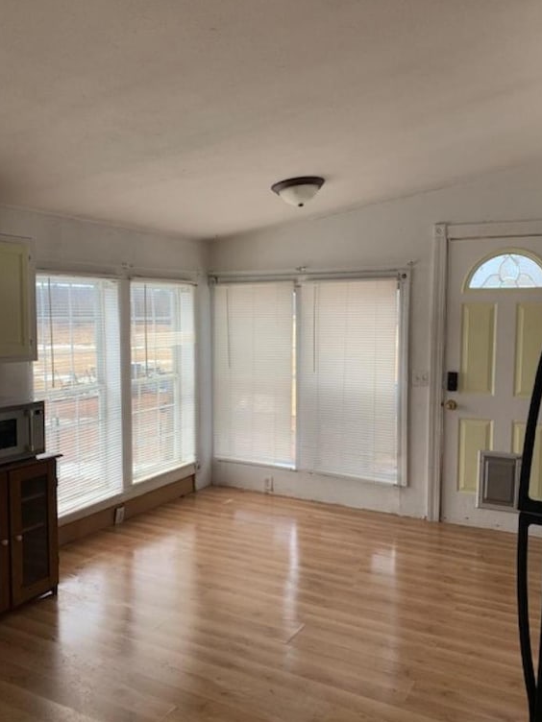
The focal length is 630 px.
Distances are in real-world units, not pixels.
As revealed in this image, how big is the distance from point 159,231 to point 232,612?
2.94m

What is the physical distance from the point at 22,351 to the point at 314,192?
77.4 inches

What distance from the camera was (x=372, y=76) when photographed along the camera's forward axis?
2.48 m

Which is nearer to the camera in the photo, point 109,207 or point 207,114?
point 207,114

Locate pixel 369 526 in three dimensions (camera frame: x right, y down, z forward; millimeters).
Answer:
(732, 1231, 4638)

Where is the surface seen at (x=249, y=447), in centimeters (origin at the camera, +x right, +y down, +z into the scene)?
(-19, 77, 553)

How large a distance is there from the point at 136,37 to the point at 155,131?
0.88 m

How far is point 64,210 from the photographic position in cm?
406

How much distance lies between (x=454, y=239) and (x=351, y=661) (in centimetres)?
303

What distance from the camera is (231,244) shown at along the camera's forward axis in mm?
5479

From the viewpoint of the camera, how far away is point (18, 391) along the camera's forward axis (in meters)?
3.88

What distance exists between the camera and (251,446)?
5.52m

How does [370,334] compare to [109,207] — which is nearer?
[109,207]

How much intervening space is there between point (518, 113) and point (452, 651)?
2.64 meters

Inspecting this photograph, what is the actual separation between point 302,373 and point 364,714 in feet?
10.0

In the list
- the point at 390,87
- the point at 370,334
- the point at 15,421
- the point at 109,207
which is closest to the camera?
the point at 390,87

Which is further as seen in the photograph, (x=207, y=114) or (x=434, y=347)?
(x=434, y=347)

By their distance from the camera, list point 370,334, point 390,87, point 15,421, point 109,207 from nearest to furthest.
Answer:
point 390,87
point 15,421
point 109,207
point 370,334

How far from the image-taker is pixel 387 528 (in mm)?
4598

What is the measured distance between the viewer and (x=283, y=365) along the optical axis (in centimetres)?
529

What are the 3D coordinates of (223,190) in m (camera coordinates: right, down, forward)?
(-0.30, -1.08, 4.00)

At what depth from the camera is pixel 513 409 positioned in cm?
445

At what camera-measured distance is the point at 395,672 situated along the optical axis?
8.98 feet
